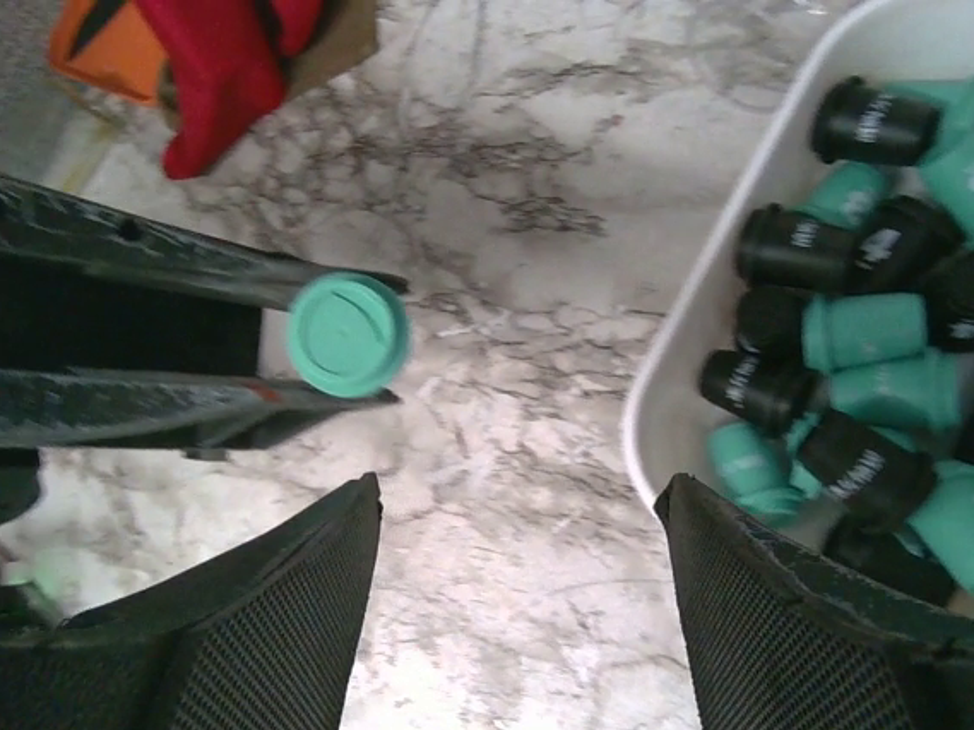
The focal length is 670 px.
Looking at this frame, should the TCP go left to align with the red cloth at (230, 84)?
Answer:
yes
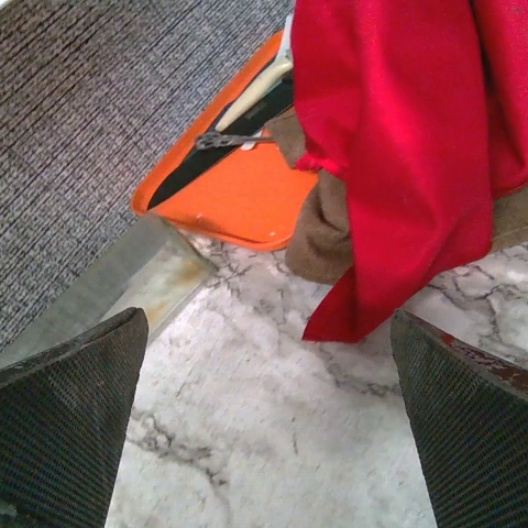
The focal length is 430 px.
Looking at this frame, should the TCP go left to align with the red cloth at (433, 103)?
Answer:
no
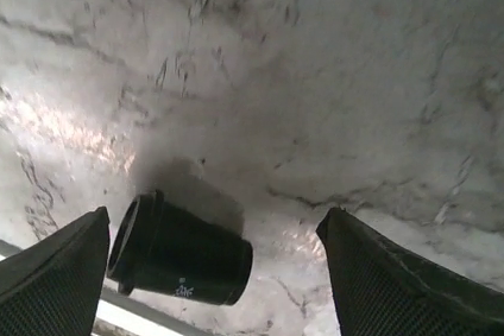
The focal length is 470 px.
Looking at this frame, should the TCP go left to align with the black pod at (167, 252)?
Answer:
yes
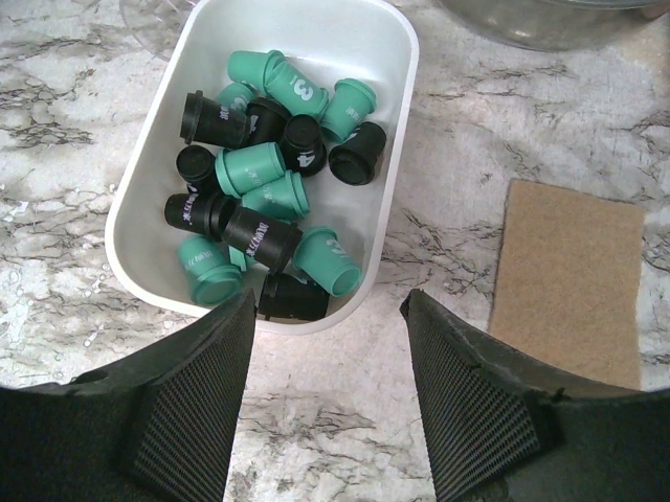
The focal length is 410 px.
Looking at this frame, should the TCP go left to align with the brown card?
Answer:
no
